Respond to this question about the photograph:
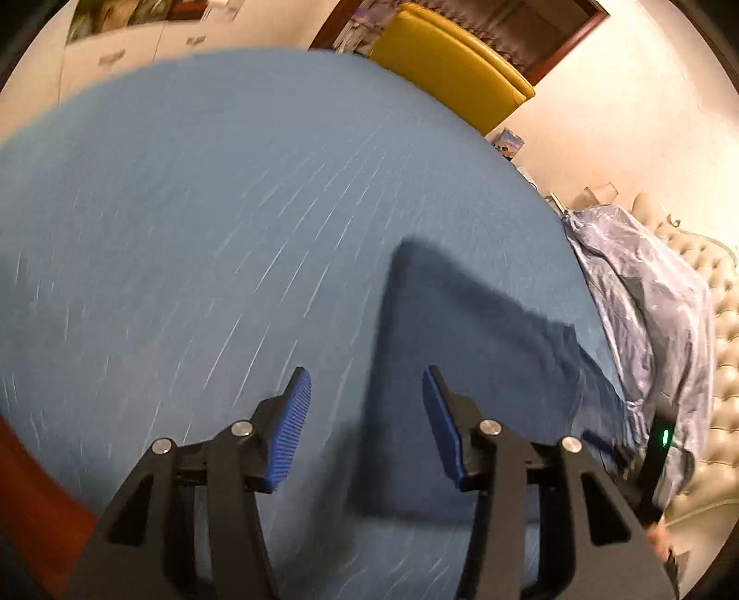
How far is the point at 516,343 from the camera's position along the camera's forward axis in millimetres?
307

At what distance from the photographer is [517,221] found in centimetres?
65.4

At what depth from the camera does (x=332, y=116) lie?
0.37m

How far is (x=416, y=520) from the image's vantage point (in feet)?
0.46

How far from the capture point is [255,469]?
62 mm

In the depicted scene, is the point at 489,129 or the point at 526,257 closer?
the point at 526,257

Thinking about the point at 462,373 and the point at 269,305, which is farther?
the point at 462,373

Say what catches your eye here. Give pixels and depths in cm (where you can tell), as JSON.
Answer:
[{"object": "tufted cream headboard", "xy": [720, 323]}, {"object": "crumpled pale duvet", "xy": [647, 299]}, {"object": "yellow chair", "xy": [453, 69], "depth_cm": 104.3}, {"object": "jeans", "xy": [462, 359], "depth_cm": 23.8}]

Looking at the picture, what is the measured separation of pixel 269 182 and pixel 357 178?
0.372ft

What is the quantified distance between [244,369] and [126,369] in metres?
0.07

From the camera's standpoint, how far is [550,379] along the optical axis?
311 mm

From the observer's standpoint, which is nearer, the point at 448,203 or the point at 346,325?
the point at 346,325

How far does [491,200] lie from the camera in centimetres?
60.0

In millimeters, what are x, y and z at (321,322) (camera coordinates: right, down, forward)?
(-30, 12, 181)

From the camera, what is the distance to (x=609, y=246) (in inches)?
36.39

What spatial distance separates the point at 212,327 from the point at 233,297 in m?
0.02

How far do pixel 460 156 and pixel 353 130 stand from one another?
425 millimetres

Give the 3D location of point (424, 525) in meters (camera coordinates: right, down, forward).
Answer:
(0.036, 0.144, 0.142)
